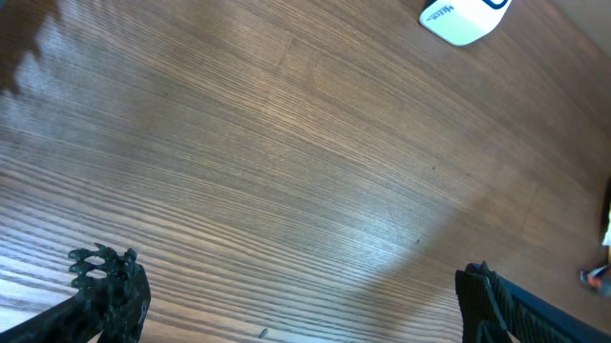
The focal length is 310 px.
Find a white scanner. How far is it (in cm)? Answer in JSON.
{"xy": [461, 20], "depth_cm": 38.9}
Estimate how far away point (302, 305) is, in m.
0.370
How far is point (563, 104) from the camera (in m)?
0.544
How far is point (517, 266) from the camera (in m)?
0.517
